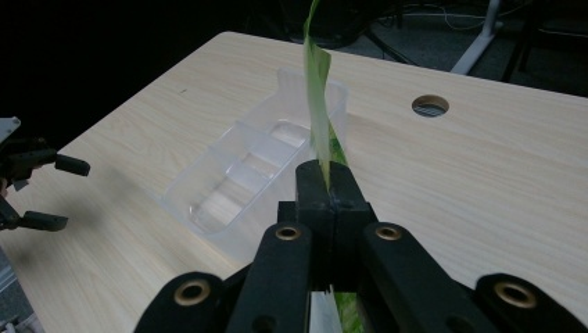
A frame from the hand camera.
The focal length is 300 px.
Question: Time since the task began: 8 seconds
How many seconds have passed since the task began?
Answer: 8 seconds have passed since the task began.

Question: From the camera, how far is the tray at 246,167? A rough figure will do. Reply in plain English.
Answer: The estimated depth of the tray at 246,167 from the camera is 420 mm.

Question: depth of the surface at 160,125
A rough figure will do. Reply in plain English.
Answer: The surface at 160,125 sits 547 mm from the camera.

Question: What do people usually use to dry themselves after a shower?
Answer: A towel

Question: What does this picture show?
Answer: A black gripper holds a thin green and white leafy item above a pale wooden table with a clear plastic container on it.

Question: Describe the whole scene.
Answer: A black gripper in the foreground pinches a long, thin green and white item over a light wood-grain table. A clear plastic container sits on the table behind it, and there is a round hole in the tabletop to the right. Another black gripper is partly visible at the left edge, and the background is dark.

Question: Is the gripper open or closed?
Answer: The gripper is closed, with its fingers pinching something green and leafy.

